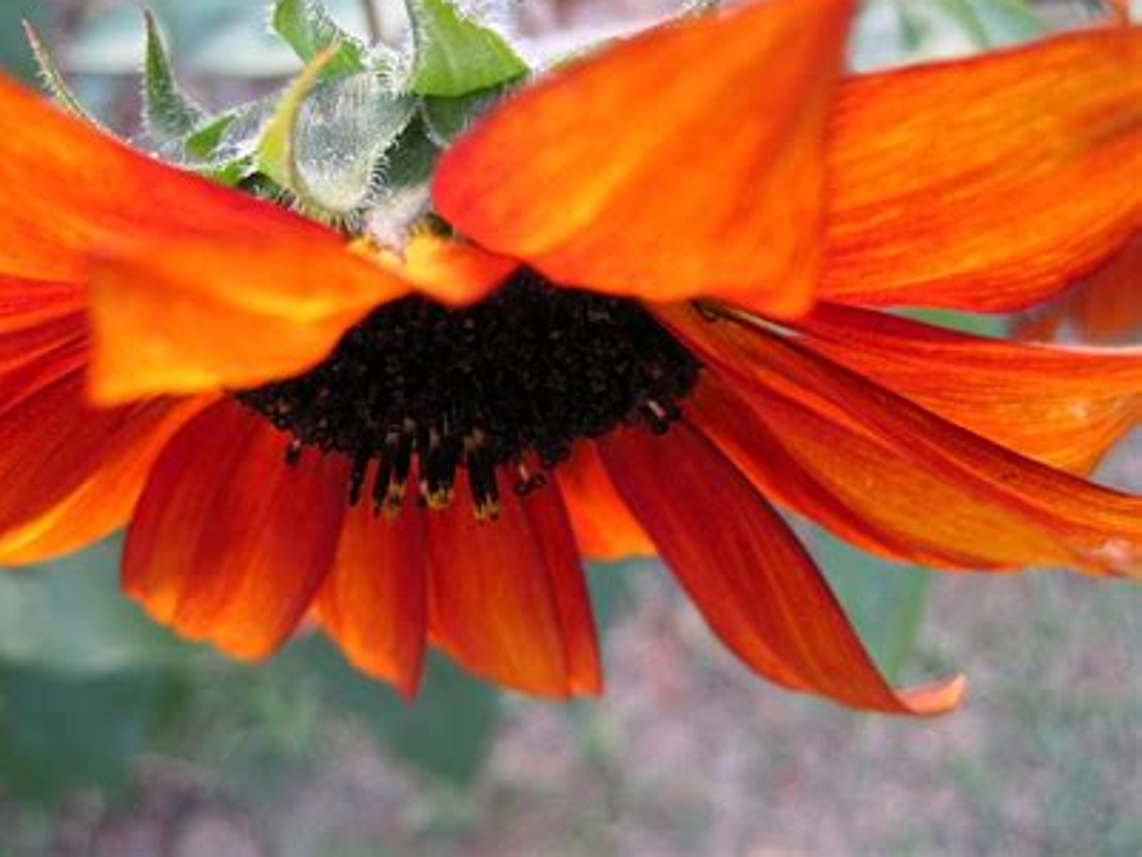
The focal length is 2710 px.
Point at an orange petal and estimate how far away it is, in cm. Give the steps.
Position in the image: (667, 160)
Edge pixels: (457, 226), (827, 106)
Size in the image = sqrt((827 - 457)^2 + (226 - 106)^2) = 389 px
True size ≈ 2.8 cm
Distance from the camera = focal length * true size / size in the image = 2710 * 2.8 / 389 = 19.5 cm
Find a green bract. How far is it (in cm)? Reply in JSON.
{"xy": [311, 9], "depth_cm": 23.9}
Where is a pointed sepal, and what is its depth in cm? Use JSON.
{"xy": [448, 38], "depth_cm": 23.2}
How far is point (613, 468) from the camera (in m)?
0.294
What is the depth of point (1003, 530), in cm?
24.0
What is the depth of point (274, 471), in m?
0.299
